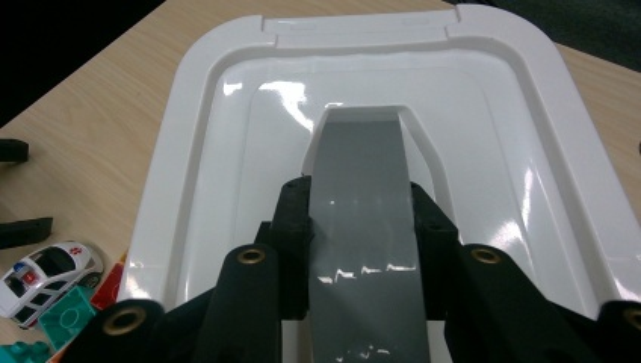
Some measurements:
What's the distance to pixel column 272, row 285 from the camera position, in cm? 6.4cm
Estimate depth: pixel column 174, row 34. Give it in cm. 38.9cm
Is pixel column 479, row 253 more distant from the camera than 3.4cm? Yes
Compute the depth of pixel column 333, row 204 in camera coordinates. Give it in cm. 8.7cm
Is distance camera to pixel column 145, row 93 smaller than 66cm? Yes
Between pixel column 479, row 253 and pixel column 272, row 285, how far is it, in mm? 47mm
